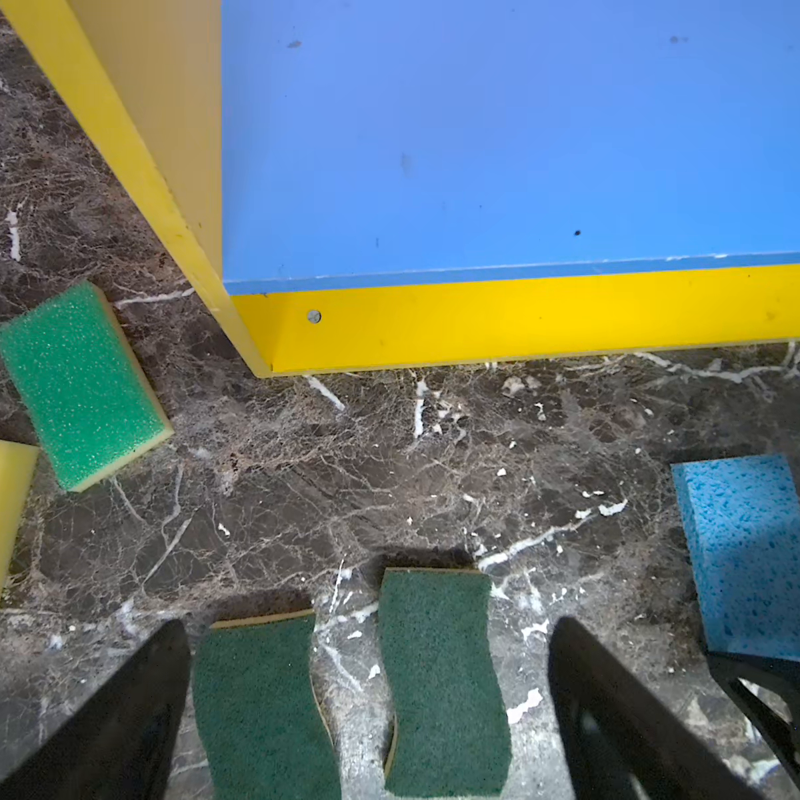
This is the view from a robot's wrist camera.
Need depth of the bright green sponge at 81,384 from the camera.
Approx. 11.5in.
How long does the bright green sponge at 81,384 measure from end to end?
Approx. 4.6in.
